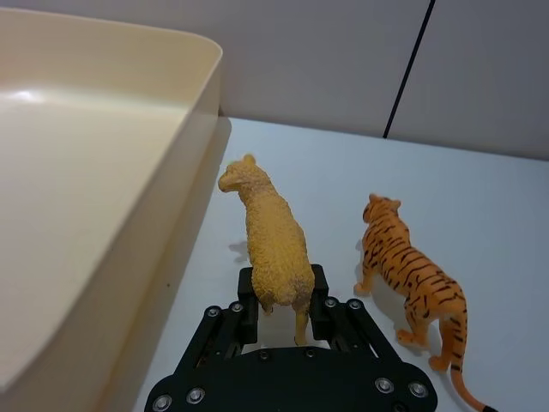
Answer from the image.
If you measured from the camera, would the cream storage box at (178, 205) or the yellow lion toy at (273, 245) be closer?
The yellow lion toy
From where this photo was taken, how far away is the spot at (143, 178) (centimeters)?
28.3 centimeters
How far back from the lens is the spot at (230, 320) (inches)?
5.6 inches
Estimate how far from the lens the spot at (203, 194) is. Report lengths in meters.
0.272 meters
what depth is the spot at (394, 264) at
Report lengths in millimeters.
179 millimeters
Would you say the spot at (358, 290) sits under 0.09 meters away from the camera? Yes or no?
No
